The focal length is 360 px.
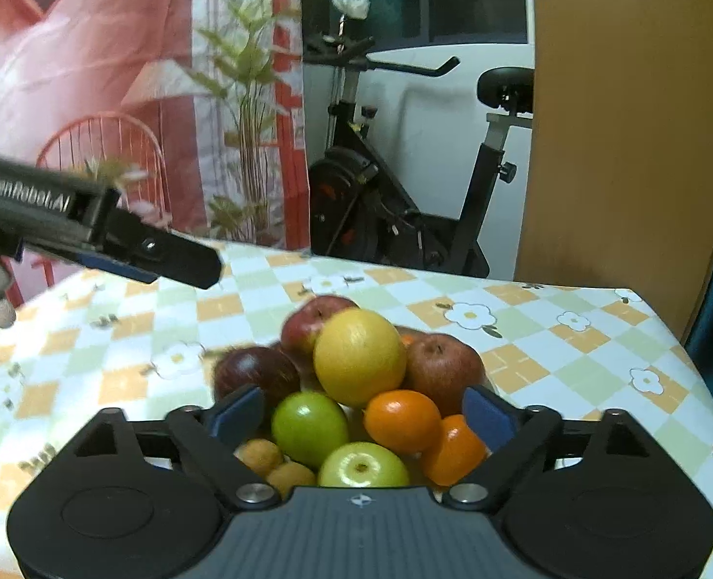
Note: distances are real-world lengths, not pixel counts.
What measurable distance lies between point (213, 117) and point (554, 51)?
0.932 meters

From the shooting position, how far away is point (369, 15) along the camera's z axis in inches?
54.35

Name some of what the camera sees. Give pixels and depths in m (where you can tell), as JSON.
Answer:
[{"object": "dark red apple", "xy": [257, 373], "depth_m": 0.212}, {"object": "plant", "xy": [252, 125], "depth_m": 1.044}, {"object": "yellow citrus", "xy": [359, 356], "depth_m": 0.197}, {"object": "exercise bike", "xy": [394, 196]}]

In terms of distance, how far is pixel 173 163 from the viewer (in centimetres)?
92.6

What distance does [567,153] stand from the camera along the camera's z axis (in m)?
0.426

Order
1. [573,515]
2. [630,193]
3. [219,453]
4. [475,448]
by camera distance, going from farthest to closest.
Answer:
[630,193]
[475,448]
[219,453]
[573,515]

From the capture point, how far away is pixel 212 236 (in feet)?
3.585

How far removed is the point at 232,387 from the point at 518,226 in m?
1.112

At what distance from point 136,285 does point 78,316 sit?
4.01 inches

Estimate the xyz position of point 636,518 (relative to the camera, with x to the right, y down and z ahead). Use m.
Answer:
(0.047, 0.038, 0.038)

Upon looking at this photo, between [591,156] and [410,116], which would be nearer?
[591,156]

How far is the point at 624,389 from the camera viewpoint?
0.818 feet

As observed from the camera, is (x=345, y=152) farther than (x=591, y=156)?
Yes

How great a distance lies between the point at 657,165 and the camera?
328 mm

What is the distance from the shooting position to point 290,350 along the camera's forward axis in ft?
0.870

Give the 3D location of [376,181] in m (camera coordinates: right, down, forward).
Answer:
(0.067, -0.357, 1.169)

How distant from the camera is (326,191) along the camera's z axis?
132.5 centimetres

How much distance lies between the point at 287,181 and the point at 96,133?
2.170 feet
